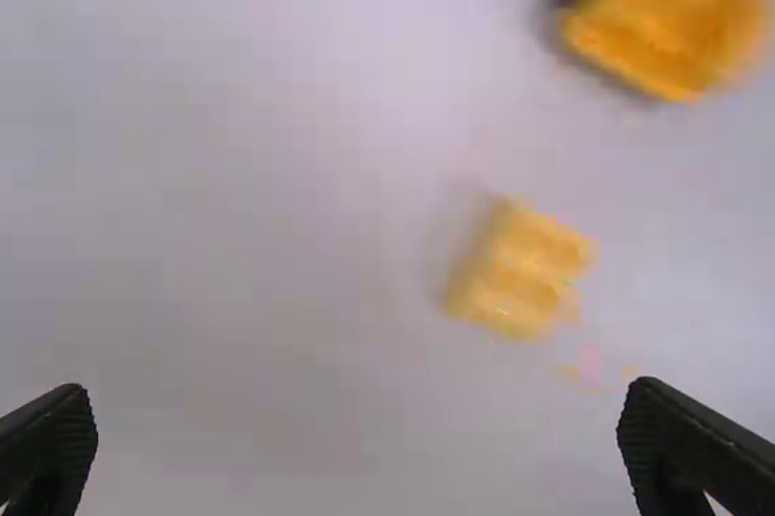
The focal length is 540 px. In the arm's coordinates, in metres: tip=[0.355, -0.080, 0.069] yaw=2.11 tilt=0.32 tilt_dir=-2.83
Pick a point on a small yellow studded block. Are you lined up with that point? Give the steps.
Small yellow studded block: pixel (512, 281)
Where the gripper would land: (332, 273)
Offset right in the picture ~ 0.063 m
Offset up in the picture ~ -0.002 m
Picture right, in the arm's axes = (cos(yaw), sin(yaw)) = (cos(2.11), sin(2.11)) = (-0.513, 0.858)
Picture up, in the arm's axes = (-sin(yaw), cos(yaw)) = (-0.858, -0.513)
Move = offset right * picture right + offset up * picture up = 0.063 * (-0.513, 0.858) + (-0.002) * (-0.858, -0.513) = (-0.031, 0.055) m
Goal = tip + move = (0.355, -0.080) + (-0.031, 0.055) = (0.324, -0.025) m
Length of the move = sqrt((-0.031)**2 + 0.055**2) = 0.063 m
Lined up (within 0.02 m)? 0.063 >= 0.02, so no
